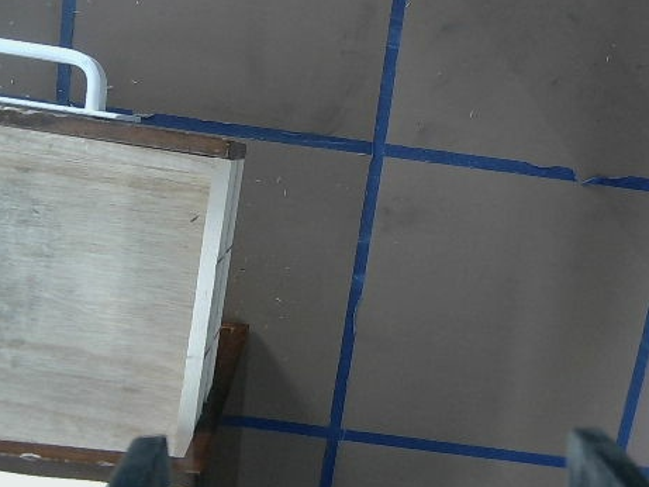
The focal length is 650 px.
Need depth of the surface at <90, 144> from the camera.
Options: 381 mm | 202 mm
381 mm
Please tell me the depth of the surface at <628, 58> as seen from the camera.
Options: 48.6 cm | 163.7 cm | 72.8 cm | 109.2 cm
48.6 cm
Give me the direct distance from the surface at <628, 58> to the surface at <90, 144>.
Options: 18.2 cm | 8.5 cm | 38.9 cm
38.9 cm
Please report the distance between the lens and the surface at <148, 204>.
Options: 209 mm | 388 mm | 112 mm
388 mm
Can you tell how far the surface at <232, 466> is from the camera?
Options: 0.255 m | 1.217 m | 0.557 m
0.557 m
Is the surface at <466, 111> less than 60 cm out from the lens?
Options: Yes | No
Yes
